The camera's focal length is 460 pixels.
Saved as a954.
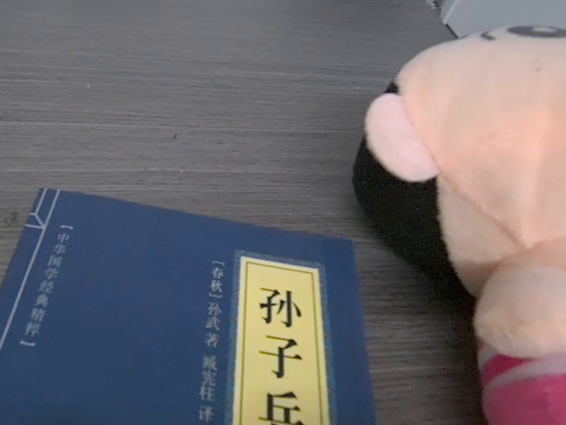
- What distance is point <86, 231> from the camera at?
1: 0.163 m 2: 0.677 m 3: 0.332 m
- 1
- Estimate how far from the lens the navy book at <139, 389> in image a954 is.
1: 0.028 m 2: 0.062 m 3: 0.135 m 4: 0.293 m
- 3
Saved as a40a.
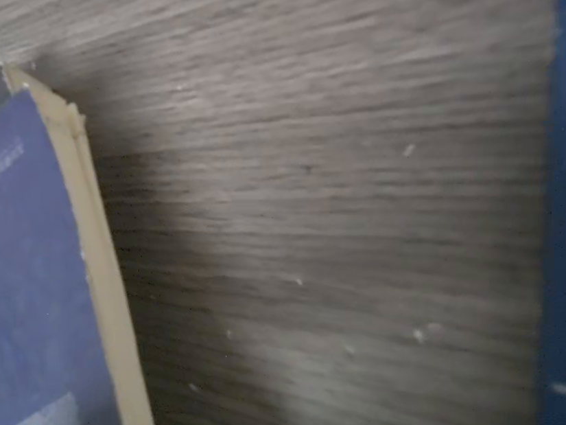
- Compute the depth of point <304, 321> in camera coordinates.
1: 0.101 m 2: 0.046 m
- 1
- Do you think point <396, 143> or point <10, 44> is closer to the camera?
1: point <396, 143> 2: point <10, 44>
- 1
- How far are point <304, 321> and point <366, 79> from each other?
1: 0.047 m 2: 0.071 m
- 1
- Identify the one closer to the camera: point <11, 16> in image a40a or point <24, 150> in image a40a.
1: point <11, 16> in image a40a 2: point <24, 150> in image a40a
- 2
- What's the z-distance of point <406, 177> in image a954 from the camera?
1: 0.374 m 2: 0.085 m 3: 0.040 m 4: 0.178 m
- 4
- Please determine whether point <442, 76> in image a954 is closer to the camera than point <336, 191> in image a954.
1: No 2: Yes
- 2
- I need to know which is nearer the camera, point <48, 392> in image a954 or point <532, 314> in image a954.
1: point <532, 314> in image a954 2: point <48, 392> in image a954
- 2
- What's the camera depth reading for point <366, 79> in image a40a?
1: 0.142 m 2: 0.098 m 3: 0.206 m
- 2
